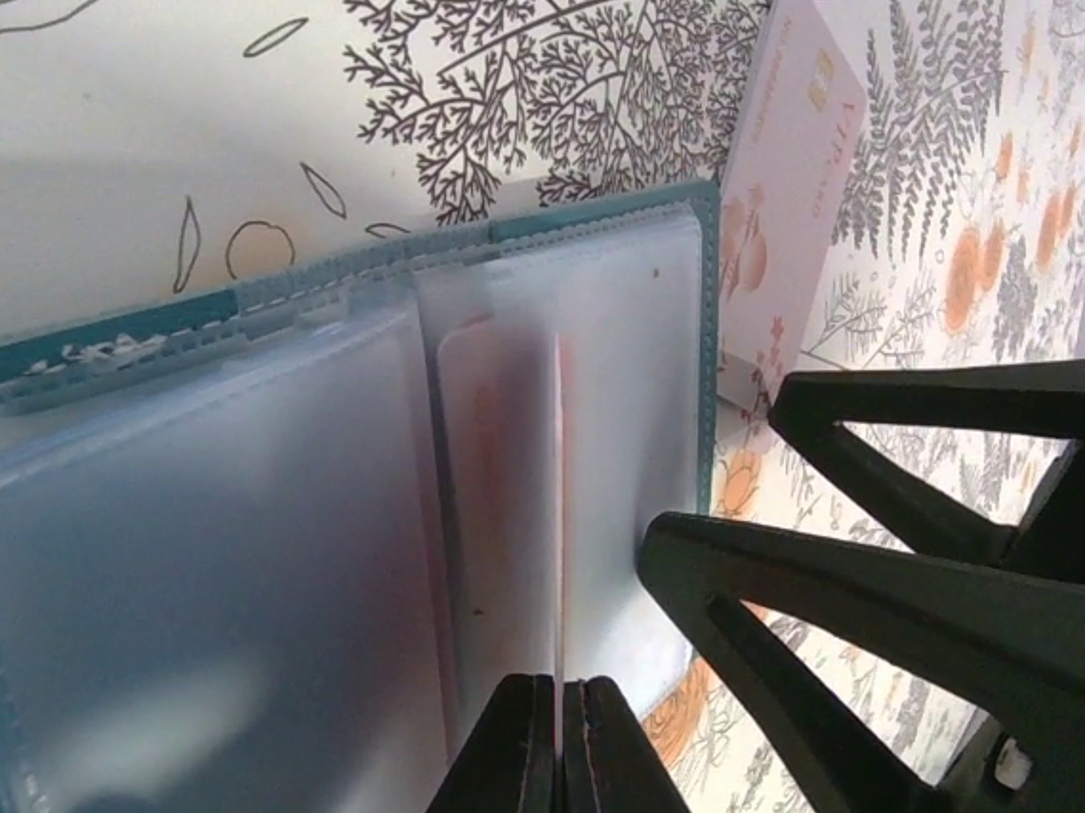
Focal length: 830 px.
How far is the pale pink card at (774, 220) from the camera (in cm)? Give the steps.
Actual span ≈ 8.5 cm
Opposite edges: (727, 400), (825, 25)
Span in the image = √((825 − 727)² + (400 − 25)²) = 388 px
Depth = focal length × actual span / span in the image = 830 × 8.5 / 388 = 18.2 cm
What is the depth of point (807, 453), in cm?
19.1
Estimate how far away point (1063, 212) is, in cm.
43.3
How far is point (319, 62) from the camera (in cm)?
9.3
